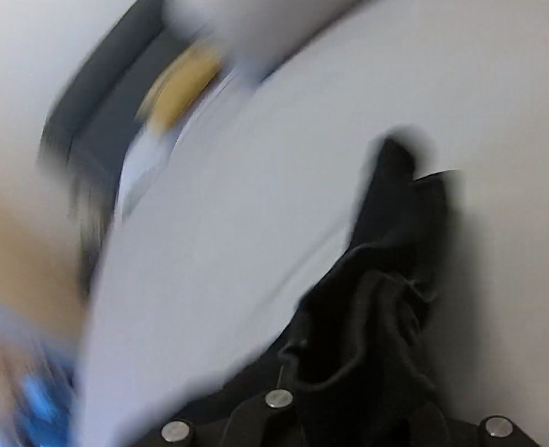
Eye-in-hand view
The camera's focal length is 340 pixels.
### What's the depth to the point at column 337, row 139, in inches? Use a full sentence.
The picture puts the point at column 337, row 139 at a depth of 14.5 inches.

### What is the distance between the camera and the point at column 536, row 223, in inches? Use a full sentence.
In this image, the depth of the point at column 536, row 223 is roughly 5.8 inches.

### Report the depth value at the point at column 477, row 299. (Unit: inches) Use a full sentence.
The range from the camera to the point at column 477, row 299 is 6.0 inches.

